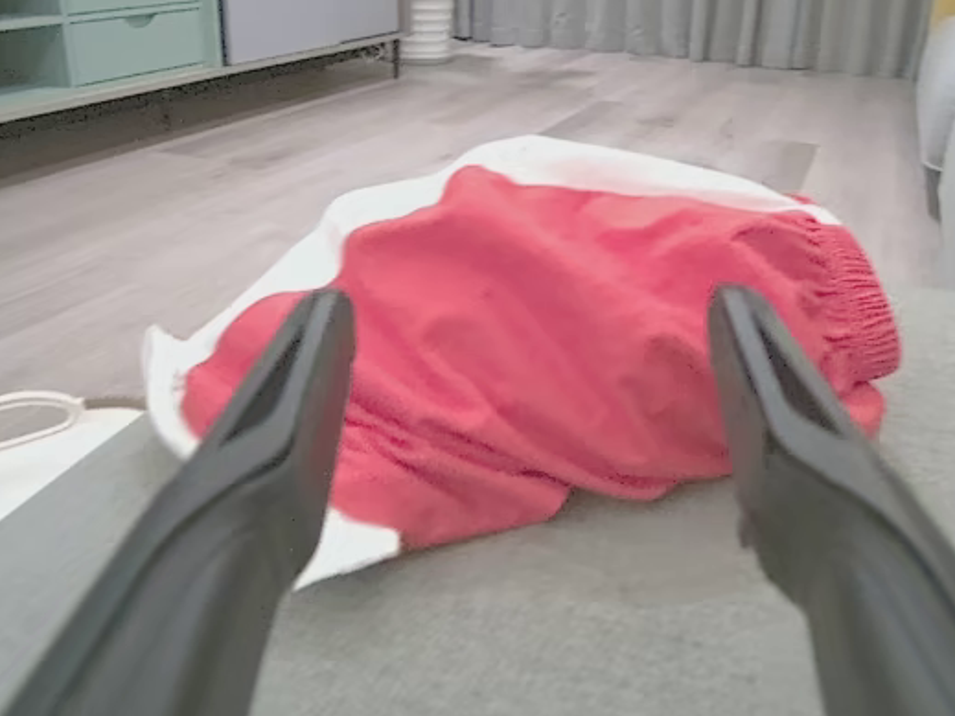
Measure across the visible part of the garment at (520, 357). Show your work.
Physical span: about 13.0 cm
Edges: (471, 154), (557, 510)
Span in the image = sqrt((557 - 471)^2 + (510 - 154)^2) = 366 px
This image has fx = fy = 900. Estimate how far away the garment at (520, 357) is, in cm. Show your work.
Depth = focal length * physical span / span in the image = 900 * 13.0 / 366 = 32.0 cm
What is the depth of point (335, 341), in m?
0.095
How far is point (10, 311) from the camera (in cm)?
131.2
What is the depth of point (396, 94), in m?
2.876
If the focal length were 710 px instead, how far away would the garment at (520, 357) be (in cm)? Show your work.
Depth = focal length * physical span / span in the image = 710 * 13.0 / 366 = 25.2 cm
